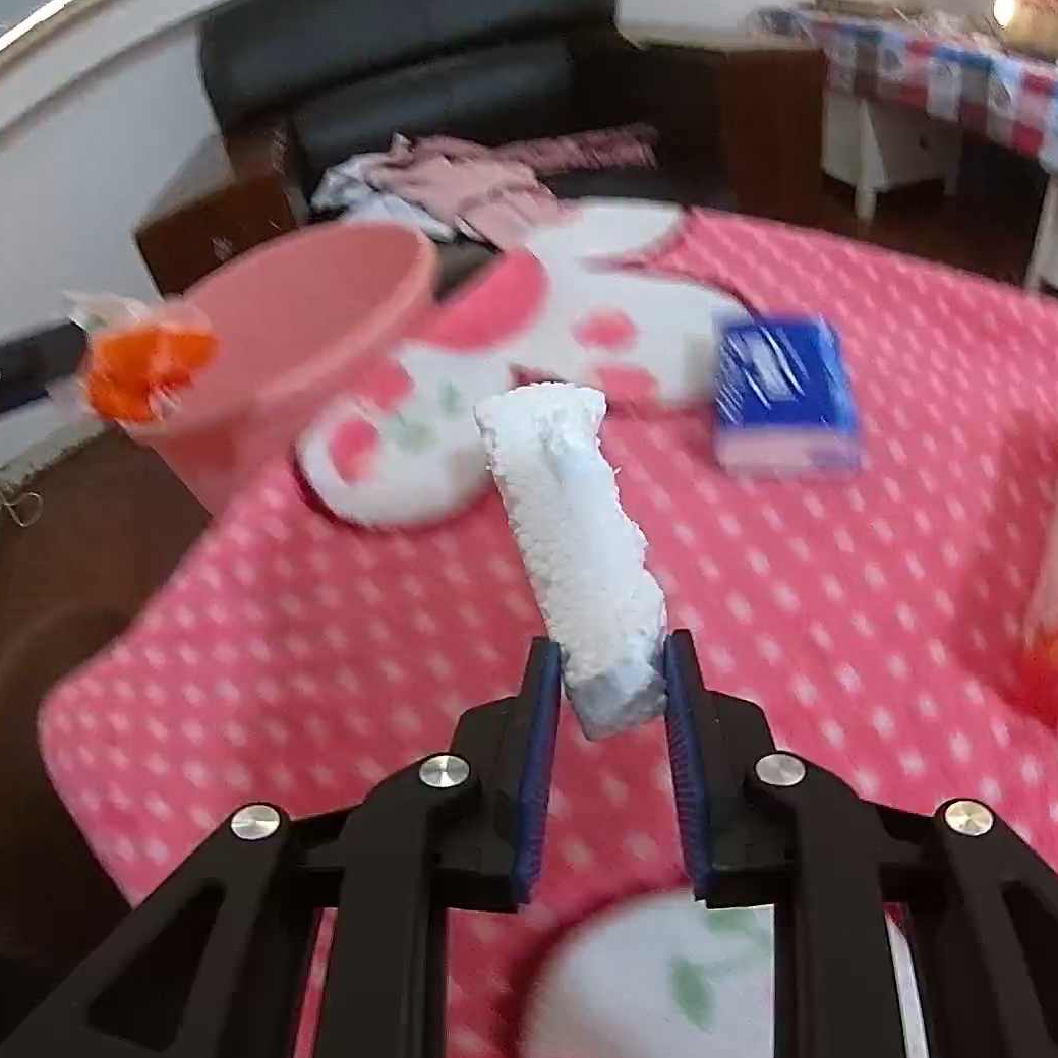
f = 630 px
required jaw opening for the white scrap seen at 581,547 (mm) ... 27
the tissue pack seen at 784,410 distance from viewpoint (mm) ... 224
distance between the tissue pack seen at 784,410 and the white scrap seen at 581,547 (mm) ... 121
